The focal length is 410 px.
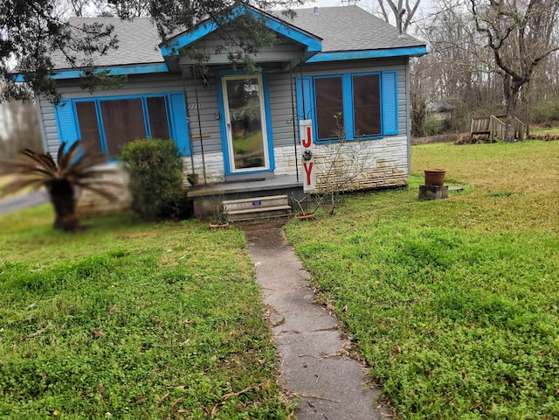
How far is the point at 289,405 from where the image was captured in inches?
96.8

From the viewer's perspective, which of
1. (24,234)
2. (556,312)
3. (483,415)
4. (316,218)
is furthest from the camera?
(316,218)

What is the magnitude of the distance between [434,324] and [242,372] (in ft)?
4.98

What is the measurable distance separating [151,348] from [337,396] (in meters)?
1.47

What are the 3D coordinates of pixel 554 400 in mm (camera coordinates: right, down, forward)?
(1560, 1079, 2301)

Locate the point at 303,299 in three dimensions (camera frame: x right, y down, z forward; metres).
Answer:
(0.23, 0.87, 3.94)

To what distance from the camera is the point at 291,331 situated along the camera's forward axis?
337 cm

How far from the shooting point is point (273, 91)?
28.0 feet

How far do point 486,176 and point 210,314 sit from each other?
9163 millimetres

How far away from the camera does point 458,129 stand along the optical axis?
2638cm

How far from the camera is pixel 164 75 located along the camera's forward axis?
26.1 ft

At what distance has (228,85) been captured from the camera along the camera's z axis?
27.2 ft

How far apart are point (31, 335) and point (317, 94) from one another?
7.01 metres

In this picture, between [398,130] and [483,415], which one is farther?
[398,130]

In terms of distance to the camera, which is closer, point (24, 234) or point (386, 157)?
point (24, 234)

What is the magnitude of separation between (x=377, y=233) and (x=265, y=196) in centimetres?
264

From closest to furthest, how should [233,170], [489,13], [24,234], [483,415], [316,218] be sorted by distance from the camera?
[24,234]
[483,415]
[316,218]
[233,170]
[489,13]

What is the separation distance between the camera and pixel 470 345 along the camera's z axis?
2.82 metres

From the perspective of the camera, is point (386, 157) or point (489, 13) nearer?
point (386, 157)

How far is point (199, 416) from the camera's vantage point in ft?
7.96

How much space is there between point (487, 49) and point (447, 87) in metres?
5.31

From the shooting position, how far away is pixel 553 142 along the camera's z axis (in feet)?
56.6

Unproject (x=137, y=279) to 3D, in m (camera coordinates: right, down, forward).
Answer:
(-1.58, 0.77, 4.51)
